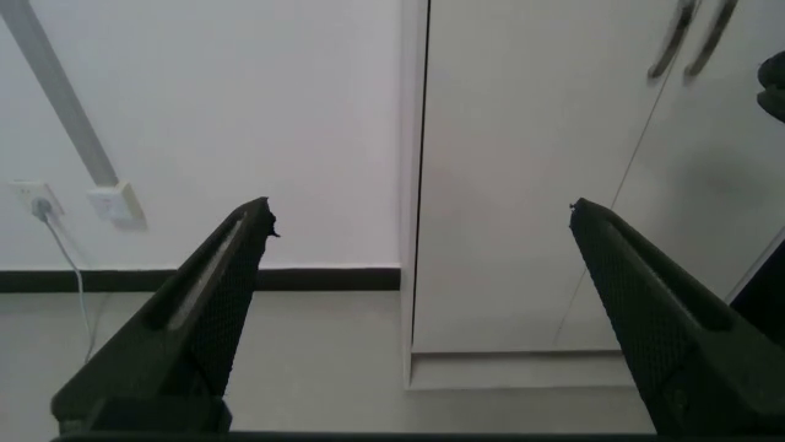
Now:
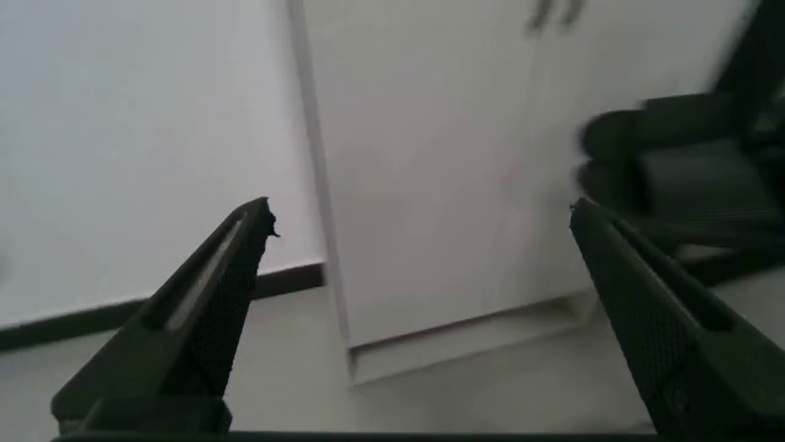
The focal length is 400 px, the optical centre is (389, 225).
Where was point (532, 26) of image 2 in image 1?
[653, 74]
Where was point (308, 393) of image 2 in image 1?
[366, 388]
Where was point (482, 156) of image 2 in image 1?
[581, 190]
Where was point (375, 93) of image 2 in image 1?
[492, 116]
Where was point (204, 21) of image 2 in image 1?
[345, 37]
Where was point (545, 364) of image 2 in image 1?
[608, 418]
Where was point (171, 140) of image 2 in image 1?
[295, 135]
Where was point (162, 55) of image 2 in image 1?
[305, 62]
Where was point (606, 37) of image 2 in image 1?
[733, 91]
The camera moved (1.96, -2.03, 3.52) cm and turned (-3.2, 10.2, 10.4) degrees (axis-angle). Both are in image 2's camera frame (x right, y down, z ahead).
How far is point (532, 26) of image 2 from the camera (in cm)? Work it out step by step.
Same point in image 1: (653, 74)
Lens distortion: small
With the camera's turn undone = (653, 74) rotated by (3.2, -10.2, -10.4) degrees = (536, 26)
Disparity in x = 536 - 532 = 4 px, too small to triangulate
Depth: about 34.2 cm
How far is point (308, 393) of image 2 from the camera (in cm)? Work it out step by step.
Same point in image 1: (366, 388)
Lens distortion: small
With the camera's turn undone = (366, 388) rotated by (3.2, -10.2, -10.4) degrees = (323, 373)
Disparity in y = 373 - 393 = -20 px
Pixels from centre = 373 - 225 = 148 px
Depth = (focal length * move down - pixels from centre * move ahead) / disparity = (400 * (-2.03) - 148 * 3.52) / (-20) = (-812 - 520.96) / (-20) = -1332.96 / (-20) = 66.6 cm
